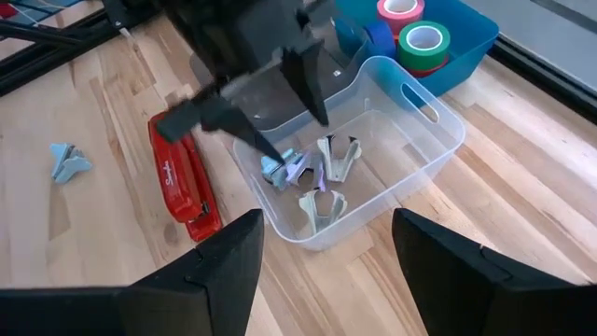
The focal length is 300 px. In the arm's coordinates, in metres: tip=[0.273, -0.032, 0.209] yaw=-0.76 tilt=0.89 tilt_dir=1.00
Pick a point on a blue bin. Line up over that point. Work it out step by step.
Blue bin: pixel (473, 29)
Going straight down, the gripper lands at: (364, 293)
Gap right in the image ~ 0.161 m
Gap up in the image ~ 0.287 m
Image right, in the arm's axes = (cos(yaw), sin(yaw)) = (cos(-0.76), sin(-0.76)) = (0.725, -0.689)
Image up, in the arm's axes = (-sin(yaw), cos(yaw)) = (0.689, 0.725)
Move = gap right * image right + gap up * image up = 0.161 * (0.725, -0.689) + 0.287 * (0.689, 0.725) = (0.314, 0.097) m
Goal = tip + move = (0.273, -0.032) + (0.314, 0.097) = (0.587, 0.065) m
Length of the move = sqrt(0.314**2 + 0.097**2) = 0.329 m
Lined up to begin with (within 0.02 m)? 0.329 >= 0.02, so no
